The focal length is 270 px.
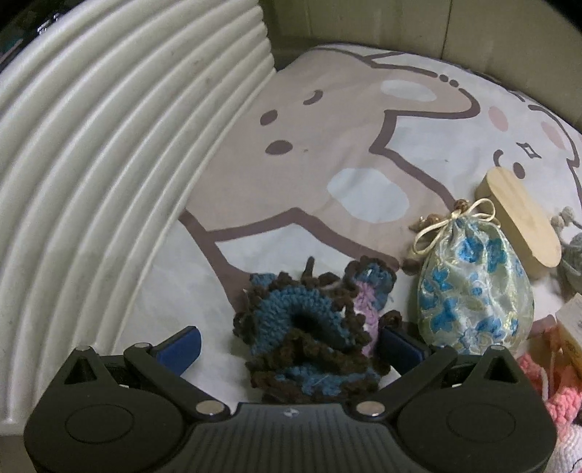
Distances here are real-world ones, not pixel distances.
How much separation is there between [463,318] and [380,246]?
7.7cm

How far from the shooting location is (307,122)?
0.785 ft

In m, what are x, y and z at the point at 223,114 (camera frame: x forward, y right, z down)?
(0.240, -0.072, -0.143)

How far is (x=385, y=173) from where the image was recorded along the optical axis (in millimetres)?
205

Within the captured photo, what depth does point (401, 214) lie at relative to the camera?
189 millimetres

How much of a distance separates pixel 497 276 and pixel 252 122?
250 mm

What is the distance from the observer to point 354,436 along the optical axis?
1.98 inches

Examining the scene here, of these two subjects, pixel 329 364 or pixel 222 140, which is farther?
pixel 222 140

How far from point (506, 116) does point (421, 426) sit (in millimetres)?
356

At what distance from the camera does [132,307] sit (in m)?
0.19

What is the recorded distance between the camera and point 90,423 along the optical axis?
0.04 m

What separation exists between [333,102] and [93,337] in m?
0.32

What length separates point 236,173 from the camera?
226 mm

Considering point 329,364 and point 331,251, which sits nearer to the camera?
point 329,364

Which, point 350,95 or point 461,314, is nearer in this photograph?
point 461,314

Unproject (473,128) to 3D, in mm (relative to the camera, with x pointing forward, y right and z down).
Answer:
(217, 185, -135)

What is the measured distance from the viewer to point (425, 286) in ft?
0.47
